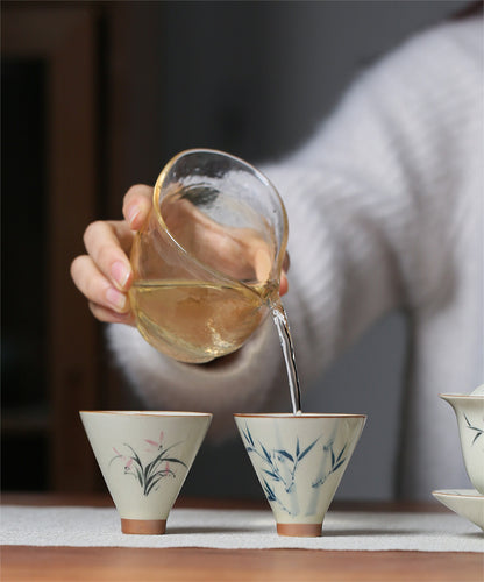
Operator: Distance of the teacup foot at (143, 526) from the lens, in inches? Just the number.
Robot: 28
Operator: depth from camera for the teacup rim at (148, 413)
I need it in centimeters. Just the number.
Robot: 71
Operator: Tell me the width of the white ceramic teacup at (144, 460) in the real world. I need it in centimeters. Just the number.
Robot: 6
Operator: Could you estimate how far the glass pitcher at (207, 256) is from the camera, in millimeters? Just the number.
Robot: 821
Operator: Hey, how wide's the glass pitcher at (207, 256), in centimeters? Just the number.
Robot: 8
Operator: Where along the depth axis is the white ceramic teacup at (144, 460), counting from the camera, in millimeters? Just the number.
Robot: 708
